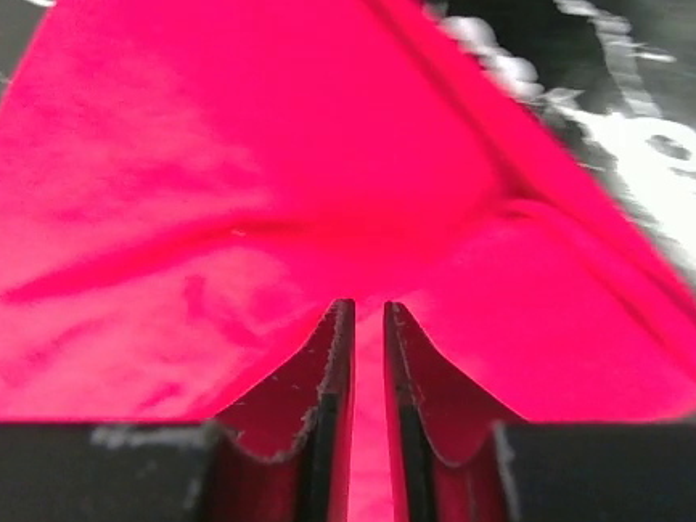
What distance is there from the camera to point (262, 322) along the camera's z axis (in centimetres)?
22.7

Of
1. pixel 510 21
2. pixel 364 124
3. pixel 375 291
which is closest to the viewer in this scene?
pixel 510 21

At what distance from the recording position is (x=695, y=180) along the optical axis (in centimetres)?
16.5

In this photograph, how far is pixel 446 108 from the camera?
17.3cm

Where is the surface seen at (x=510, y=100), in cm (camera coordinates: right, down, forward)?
(4.4, -4.4, 16.7)

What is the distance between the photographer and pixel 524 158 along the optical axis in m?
0.174

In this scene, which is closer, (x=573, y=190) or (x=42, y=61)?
(x=573, y=190)

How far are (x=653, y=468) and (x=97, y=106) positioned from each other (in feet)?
0.665

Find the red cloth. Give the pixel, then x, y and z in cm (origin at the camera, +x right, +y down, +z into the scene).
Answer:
[257, 161], at (-2.8, -3.1, 19.6)

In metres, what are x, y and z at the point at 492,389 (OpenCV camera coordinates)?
(0.021, 0.019, 0.092)

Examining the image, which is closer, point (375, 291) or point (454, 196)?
point (454, 196)

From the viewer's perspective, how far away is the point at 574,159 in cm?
17.1

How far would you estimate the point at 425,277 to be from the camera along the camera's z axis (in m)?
0.202

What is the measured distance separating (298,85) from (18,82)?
9.6 centimetres

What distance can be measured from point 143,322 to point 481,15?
16.5cm

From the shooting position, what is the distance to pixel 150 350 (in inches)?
9.87

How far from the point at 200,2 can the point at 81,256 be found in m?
0.108

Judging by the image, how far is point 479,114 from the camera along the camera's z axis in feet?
0.563
